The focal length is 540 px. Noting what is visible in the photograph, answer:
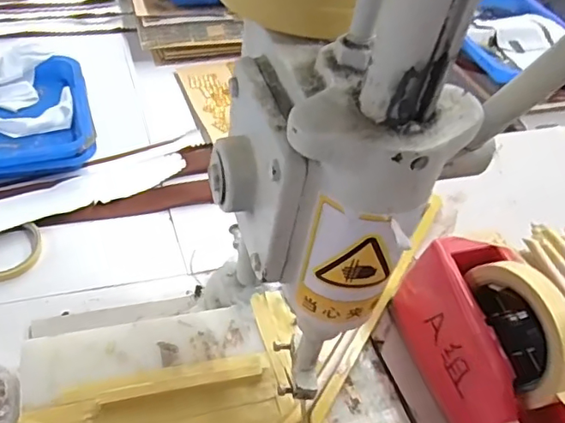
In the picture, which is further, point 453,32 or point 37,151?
point 37,151

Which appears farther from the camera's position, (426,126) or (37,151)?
(37,151)

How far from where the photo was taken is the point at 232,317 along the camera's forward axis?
0.472m

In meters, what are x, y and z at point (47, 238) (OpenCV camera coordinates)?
(-0.264, 0.030, 0.570)

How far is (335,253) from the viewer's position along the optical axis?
0.905 feet

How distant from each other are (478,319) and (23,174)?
1.691 feet

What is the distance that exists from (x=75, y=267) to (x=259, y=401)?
0.866 feet

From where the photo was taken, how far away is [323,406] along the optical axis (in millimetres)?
420

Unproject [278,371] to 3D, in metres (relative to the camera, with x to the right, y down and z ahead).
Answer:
(-0.004, 0.133, 0.441)

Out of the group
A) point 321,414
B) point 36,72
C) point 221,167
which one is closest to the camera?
point 221,167

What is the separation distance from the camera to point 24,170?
618 millimetres

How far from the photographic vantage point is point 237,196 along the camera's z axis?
284 mm

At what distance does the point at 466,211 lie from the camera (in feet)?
2.239

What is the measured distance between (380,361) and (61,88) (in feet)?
1.834

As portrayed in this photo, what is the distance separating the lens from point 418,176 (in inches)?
9.36

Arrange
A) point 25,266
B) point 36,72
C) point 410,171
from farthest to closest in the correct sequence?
point 36,72, point 25,266, point 410,171

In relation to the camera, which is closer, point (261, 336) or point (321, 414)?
point (321, 414)

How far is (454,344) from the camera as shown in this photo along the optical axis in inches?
16.44

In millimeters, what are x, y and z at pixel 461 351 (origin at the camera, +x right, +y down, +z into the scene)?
(129, 104, 411)

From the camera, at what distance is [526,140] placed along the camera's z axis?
67.1 centimetres

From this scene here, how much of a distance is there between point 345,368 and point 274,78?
0.259 metres

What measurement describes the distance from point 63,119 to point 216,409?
440mm

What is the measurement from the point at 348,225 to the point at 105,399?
0.842 ft
